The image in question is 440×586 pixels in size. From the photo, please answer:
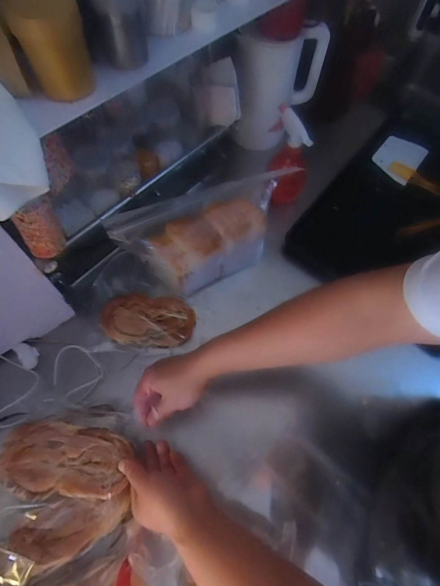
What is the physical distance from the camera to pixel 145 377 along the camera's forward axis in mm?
460

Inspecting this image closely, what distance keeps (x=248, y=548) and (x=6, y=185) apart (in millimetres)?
432

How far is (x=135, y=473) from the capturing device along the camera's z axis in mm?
425

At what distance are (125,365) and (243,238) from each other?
1.039ft

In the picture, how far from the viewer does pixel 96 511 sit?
0.444m

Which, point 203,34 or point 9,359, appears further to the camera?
point 9,359

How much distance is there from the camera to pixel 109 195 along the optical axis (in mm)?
597

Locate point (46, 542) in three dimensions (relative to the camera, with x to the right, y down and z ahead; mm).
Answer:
(-216, 311, 427)

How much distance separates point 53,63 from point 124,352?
1.422 feet

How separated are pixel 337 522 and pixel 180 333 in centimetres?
38.5

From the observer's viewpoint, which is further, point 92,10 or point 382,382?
point 382,382

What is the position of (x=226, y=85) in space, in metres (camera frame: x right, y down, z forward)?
(0.013, -0.394, 0.614)

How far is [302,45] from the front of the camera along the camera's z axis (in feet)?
2.258

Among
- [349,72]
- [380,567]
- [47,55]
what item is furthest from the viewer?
[349,72]

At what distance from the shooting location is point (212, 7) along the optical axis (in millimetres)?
423

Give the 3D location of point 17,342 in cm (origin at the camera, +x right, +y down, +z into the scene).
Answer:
(-35.4, 8.5, 58.6)

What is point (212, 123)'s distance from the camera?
0.673 m

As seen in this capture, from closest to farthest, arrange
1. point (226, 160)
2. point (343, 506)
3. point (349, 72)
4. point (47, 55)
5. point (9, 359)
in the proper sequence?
1. point (47, 55)
2. point (343, 506)
3. point (9, 359)
4. point (226, 160)
5. point (349, 72)

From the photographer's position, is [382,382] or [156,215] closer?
[156,215]

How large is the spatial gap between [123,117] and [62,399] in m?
0.482

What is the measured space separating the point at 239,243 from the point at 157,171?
0.712ft

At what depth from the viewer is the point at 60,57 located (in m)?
0.311

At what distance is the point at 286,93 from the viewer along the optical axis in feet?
2.771
